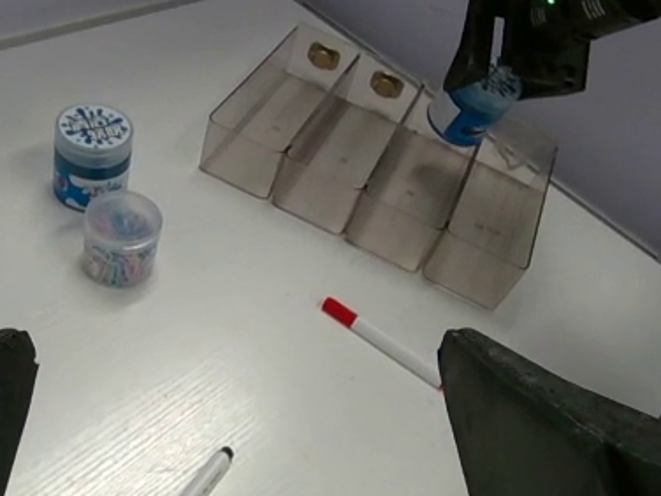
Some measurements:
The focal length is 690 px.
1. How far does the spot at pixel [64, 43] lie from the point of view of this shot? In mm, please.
729 millimeters.
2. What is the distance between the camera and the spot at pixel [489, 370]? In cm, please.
12.5 centimeters.
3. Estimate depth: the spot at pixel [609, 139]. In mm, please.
818 millimeters.
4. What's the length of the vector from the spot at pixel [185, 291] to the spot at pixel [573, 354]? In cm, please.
35.1 centimeters.
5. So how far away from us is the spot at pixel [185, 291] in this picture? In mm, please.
549 millimeters.
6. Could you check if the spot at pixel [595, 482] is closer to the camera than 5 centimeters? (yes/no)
No.
